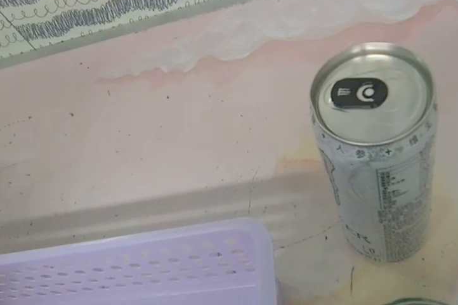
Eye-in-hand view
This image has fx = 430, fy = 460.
The silver-white can near (374, 91): how wide? Measure in cm.

About 4.8 cm

depth of the silver-white can near (374, 91)
Measure in cm.

About 19.4 cm

